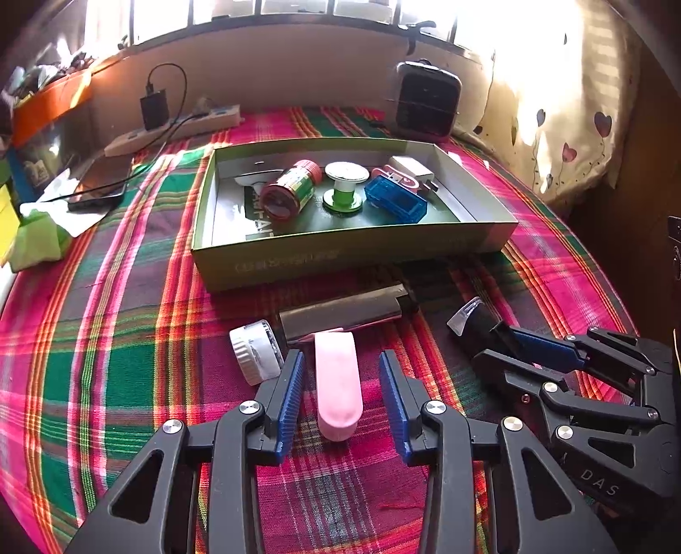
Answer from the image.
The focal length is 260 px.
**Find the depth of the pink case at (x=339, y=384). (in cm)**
It's about 10.1 centimetres away.

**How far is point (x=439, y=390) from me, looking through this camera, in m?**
About 0.126 metres from the camera.

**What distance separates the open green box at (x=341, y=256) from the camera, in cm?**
15.3 centimetres, roughly.

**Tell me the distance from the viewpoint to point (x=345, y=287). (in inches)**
Close to 6.3 inches.

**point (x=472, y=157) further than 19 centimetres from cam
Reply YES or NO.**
YES

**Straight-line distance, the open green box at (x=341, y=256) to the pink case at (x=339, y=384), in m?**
Straight line: 0.077 metres.

